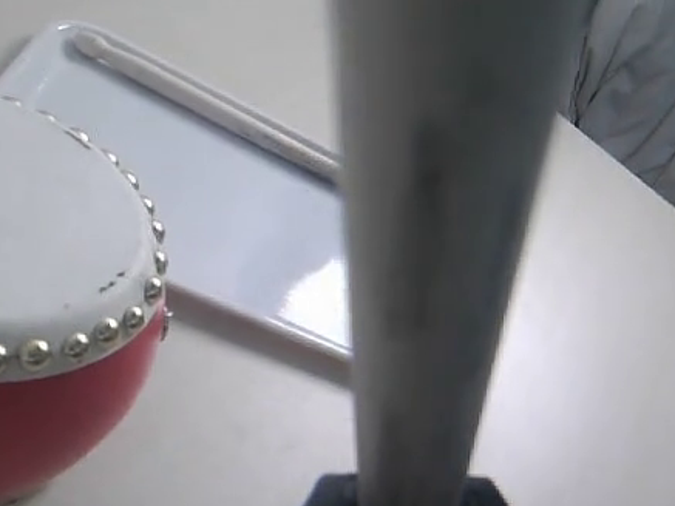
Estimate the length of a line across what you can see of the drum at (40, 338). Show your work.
Actual span ~ 13.3 cm
Edge pixels: (40, 113), (40, 488)
Span in pixels = 488 - 113 = 375 px
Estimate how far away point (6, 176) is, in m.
0.248
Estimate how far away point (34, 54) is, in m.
0.469
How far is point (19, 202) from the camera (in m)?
0.244
